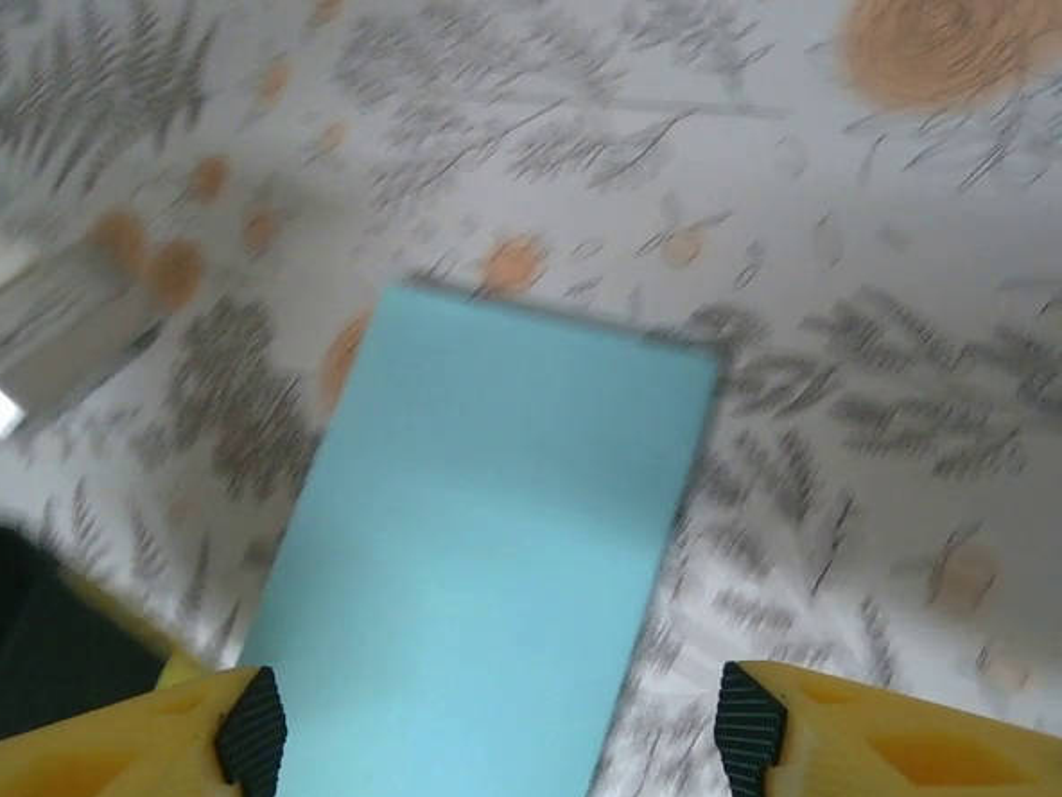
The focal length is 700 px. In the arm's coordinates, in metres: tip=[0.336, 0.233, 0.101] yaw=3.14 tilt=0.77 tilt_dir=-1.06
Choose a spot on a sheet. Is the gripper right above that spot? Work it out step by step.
Sheet: at (488, 559)
Going straight down, the gripper lands at: (653, 642)
Offset right in the picture ≈ -0.044 m
Offset up in the picture ≈ 0.021 m
Picture right, in the arm's axes = (cos(yaw), sin(yaw)) = (cos(3.14), sin(3.14)) = (-1.000, 0.002)
Picture up, in the arm's axes = (-sin(yaw), cos(yaw)) = (-0.002, -1.000)
Move = offset right × picture right + offset up × picture up = -0.044 × (-1.000, 0.002) + 0.021 × (-0.002, -1.000) = (0.044, -0.021) m
Goal = tip + move = (0.336, 0.233) + (0.044, -0.021) = (0.380, 0.212) m
Length of the move = √(0.044² + (-0.021)²) = 0.049 m
Lined up (within 0.02 m)? 0.049 ≥ 0.02, so no
